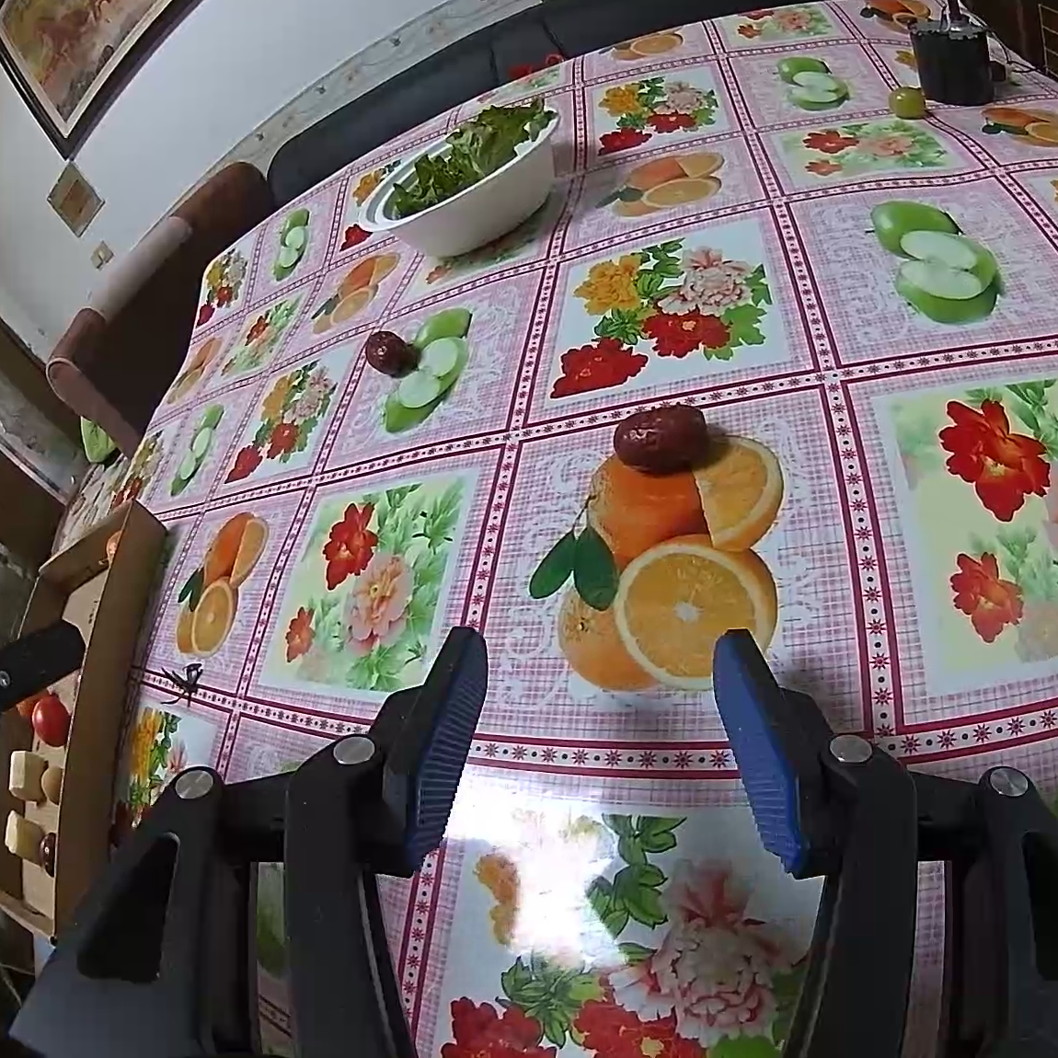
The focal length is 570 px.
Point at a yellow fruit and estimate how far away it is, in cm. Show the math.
Position in the image: (592, 649)
Edge pixels: (568, 661), (617, 633)
Span in pixels = √((617 − 568)² + (661 − 633)²) = 56 px
Real span ≈ 1.7 cm
Distance from the camera = focal length × real span ÷ span in pixels = 570 × 1.7 ÷ 56 = 17.3 cm
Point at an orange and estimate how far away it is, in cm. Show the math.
Position in the image: (684, 591)
Edge pixels: (627, 652), (763, 561)
Span in pixels = √((763 − 627)² + (652 − 561)²) = 164 px
Real span ≈ 4.6 cm
Distance from the camera = focal length × real span ÷ span in pixels = 570 × 4.6 ÷ 164 = 16.0 cm
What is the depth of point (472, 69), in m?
1.103
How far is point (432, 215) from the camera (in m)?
0.287
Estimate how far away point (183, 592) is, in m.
0.269
